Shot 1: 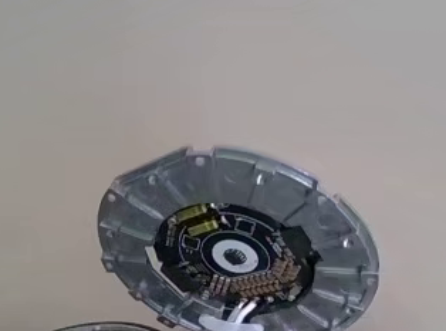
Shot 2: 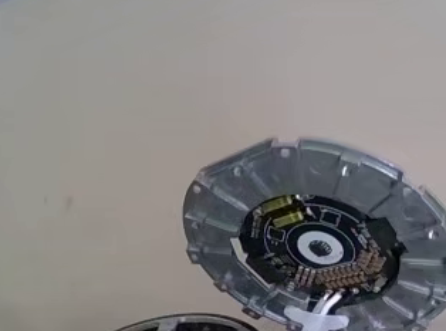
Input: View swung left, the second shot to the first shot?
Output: No.
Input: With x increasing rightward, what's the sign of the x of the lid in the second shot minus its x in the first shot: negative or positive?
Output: Positive.
